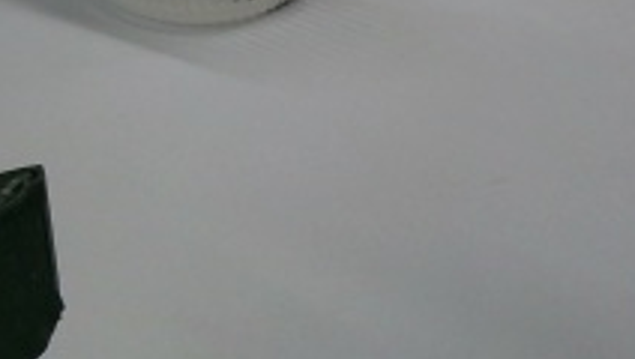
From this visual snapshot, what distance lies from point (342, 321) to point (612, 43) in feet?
0.684

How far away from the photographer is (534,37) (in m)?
0.316

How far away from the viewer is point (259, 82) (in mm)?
290

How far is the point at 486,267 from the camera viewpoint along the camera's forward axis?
0.680ft

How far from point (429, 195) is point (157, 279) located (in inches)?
3.86

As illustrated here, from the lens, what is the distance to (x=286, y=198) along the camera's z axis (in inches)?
9.14

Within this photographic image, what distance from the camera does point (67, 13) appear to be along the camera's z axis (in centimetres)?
34.3

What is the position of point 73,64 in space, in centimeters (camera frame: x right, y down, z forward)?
(-11.6, -5.5, 30.3)

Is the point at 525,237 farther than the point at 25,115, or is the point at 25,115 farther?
the point at 25,115

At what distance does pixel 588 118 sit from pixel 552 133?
0.066ft

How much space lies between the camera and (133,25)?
0.332 meters

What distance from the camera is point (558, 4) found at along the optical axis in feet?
1.125

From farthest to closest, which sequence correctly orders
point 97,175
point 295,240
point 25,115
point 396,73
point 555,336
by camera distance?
1. point 396,73
2. point 25,115
3. point 97,175
4. point 295,240
5. point 555,336

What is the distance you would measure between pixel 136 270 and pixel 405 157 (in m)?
0.107

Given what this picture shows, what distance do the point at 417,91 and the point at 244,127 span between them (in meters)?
0.078

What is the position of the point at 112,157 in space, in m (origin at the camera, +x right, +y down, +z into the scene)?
(-0.080, -0.009, 0.250)

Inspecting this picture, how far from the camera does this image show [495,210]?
22.6 centimetres

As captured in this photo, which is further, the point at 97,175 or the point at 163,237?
the point at 97,175

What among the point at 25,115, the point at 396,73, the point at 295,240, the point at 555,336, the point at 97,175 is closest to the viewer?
the point at 555,336

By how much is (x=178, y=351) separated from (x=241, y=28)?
18.9 centimetres

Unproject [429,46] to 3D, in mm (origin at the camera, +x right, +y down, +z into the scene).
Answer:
(53, -64, 311)

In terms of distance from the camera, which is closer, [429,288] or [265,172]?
[429,288]

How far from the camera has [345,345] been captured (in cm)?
18.6
